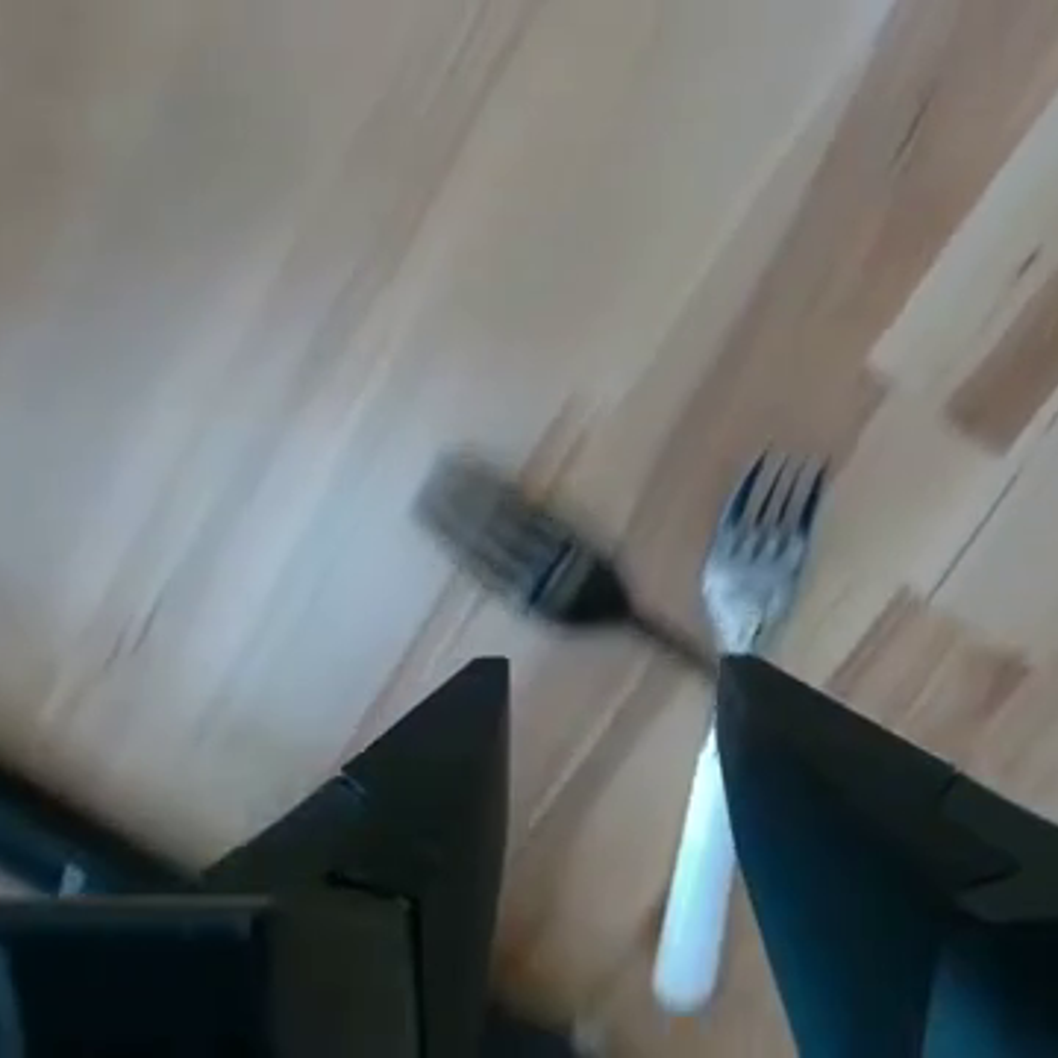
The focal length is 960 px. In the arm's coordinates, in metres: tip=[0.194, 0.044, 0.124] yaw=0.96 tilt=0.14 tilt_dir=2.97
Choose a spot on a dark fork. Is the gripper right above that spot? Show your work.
Dark fork: at (518, 545)
Where the gripper would land: (609, 491)
Gap right in the picture ≈ -0.023 m
Gap up in the picture ≈ -0.014 m
Picture right, in the arm's axes = (cos(yaw), sin(yaw)) = (cos(0.96), sin(0.96)) = (0.574, 0.819)
Picture up, in the arm's axes = (-sin(yaw), cos(yaw)) = (-0.819, 0.574)
Move = gap right × picture right + gap up × picture up = -0.023 × (0.574, 0.819) + (-0.014) × (-0.819, 0.574) = (-0.002, -0.027) m
New position = tip + move = (0.194, 0.044) + (-0.002, -0.027) = (0.192, 0.017) m
Distance to move = √((-0.002)² + (-0.027)²) = 0.027 m
Lined up (within 0.02 m)? 0.027 ≥ 0.02, so no
